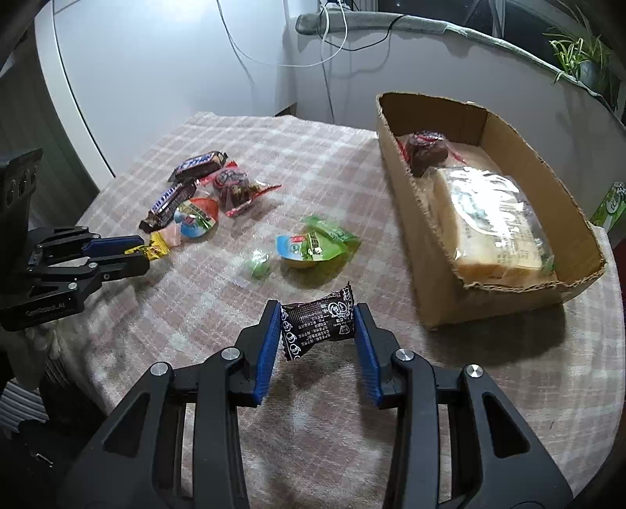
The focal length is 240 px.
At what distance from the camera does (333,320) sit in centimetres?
11.5

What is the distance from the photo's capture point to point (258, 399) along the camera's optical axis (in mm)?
66

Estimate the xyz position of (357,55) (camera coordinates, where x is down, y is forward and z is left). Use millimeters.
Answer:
(-534, 506, -119)

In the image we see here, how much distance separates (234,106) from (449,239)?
0.595m

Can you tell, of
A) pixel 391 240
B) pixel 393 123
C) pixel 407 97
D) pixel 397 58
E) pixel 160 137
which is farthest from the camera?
pixel 397 58

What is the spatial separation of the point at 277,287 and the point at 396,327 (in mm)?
85

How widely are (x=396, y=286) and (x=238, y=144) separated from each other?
0.274 m

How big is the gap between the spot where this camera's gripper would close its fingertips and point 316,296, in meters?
0.032

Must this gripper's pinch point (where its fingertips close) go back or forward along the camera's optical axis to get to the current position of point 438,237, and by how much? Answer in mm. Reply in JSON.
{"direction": "back", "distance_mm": 26}

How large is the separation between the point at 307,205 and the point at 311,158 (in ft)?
0.257

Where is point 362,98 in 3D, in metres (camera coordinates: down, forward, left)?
(-0.442, 0.607, -0.143)

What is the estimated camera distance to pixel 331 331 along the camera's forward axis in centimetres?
11.4

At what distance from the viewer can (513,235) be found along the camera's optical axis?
12.9 cm

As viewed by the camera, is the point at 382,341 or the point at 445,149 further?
the point at 445,149

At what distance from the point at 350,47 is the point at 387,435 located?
769 mm

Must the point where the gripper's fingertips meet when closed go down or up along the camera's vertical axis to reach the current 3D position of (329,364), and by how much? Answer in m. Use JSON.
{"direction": "down", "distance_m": 0.033}

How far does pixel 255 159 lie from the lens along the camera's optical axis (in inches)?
10.73

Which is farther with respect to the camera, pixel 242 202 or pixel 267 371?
pixel 242 202

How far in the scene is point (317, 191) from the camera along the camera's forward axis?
0.227 meters

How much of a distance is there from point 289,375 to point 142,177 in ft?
1.146

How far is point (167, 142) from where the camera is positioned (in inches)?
13.79

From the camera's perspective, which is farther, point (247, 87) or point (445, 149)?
point (247, 87)

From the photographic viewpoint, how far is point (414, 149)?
20.9 cm

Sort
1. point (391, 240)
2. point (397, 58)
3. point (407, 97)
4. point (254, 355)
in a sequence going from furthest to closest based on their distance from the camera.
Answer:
1. point (397, 58)
2. point (407, 97)
3. point (391, 240)
4. point (254, 355)

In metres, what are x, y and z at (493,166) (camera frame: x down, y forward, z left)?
(-0.102, 0.230, -0.226)

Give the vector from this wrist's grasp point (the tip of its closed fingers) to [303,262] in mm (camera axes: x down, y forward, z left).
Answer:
(-27, 27, 8)

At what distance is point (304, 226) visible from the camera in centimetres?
20.1
